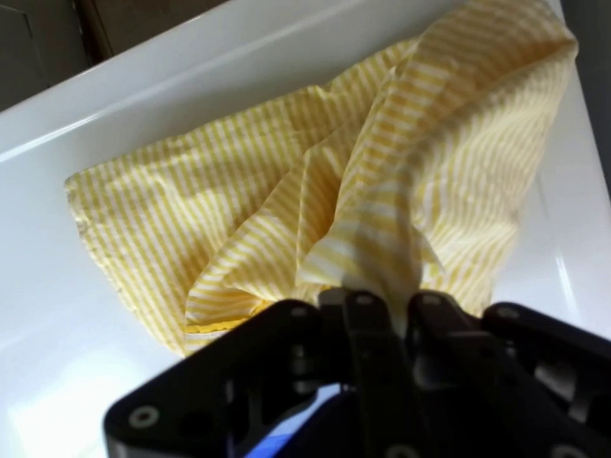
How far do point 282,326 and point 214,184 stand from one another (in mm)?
258

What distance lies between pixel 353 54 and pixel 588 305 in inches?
9.79

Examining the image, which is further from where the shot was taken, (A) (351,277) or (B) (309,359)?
(A) (351,277)

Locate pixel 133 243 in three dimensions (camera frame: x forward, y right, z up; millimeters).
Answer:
(364, -137, -11)

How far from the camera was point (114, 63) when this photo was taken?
1.294ft

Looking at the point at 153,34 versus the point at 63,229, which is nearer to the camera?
the point at 63,229

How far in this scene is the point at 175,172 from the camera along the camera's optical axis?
359 millimetres

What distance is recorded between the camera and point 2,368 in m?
0.489

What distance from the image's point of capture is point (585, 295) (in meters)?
0.345

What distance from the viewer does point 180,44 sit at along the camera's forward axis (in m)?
0.378

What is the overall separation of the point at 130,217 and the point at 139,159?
1.82 inches

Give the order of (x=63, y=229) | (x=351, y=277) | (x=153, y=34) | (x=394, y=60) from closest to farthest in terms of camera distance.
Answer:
(x=351, y=277)
(x=394, y=60)
(x=63, y=229)
(x=153, y=34)

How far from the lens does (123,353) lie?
44.9 cm

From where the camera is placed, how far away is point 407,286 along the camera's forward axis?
14.2 centimetres

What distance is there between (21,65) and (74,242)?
99.9cm

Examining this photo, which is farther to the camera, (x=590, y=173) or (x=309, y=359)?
(x=590, y=173)

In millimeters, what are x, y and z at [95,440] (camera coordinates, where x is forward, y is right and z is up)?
(76, -35, -35)

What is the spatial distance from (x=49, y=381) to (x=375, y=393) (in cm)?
50.2

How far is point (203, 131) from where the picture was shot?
355 mm

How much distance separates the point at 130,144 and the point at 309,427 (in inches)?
14.50

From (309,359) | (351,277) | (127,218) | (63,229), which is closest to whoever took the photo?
(309,359)

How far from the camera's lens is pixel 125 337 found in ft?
1.458

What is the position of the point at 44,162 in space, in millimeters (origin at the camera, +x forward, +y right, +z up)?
(426, -244, 62)
